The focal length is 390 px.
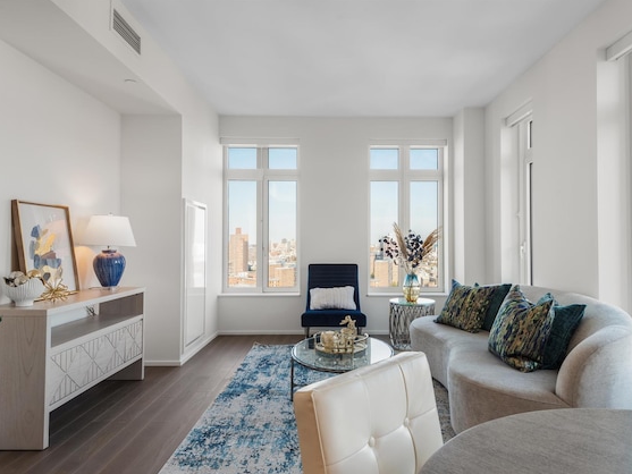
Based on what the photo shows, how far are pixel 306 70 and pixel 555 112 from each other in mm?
2192

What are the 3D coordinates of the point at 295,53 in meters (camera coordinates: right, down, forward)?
(-0.17, -1.57, 3.31)

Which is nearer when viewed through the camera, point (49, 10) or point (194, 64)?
point (49, 10)

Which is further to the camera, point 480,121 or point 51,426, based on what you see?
point 480,121

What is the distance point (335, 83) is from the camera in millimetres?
3894

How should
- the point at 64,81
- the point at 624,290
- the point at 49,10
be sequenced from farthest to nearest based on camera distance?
the point at 64,81 → the point at 624,290 → the point at 49,10

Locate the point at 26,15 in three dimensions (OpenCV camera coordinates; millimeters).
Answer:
(-1586, -1220, 2200)

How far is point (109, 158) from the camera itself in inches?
145

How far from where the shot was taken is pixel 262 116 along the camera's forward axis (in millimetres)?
4960

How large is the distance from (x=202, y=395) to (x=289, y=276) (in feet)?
7.31

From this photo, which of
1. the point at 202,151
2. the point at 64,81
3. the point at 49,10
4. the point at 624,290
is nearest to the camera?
the point at 49,10

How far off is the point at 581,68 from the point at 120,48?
3293 mm

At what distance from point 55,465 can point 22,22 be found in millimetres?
2460

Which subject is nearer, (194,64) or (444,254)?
(194,64)

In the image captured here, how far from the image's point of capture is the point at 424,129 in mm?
4910

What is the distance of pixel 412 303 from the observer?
401cm

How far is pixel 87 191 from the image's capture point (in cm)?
338

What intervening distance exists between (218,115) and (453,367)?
4.09 m

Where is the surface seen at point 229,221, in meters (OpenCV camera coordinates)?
(-1.13, -0.20, 5.16)

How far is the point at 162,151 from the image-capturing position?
151 inches

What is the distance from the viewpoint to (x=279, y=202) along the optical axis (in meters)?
5.12

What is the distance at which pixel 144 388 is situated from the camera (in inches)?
128

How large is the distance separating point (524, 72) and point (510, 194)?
1.21 meters
